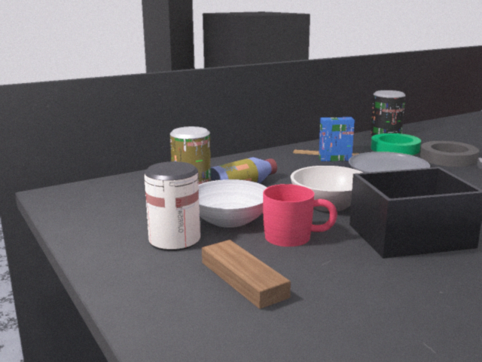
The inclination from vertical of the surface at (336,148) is 0°.
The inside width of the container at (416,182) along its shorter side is 104mm.
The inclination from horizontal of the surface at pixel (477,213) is 90°.
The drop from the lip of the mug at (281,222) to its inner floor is 67mm.
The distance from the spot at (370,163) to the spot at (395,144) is 101mm.
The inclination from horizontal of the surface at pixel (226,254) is 0°.
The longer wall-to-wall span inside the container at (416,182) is 132mm.
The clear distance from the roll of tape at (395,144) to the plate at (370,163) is 26mm.
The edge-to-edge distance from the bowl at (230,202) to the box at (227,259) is 61mm.
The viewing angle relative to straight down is 71°.
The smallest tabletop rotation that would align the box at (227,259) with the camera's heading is 33°.
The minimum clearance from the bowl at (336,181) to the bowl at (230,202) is 47mm.
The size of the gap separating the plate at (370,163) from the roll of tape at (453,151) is 29mm.
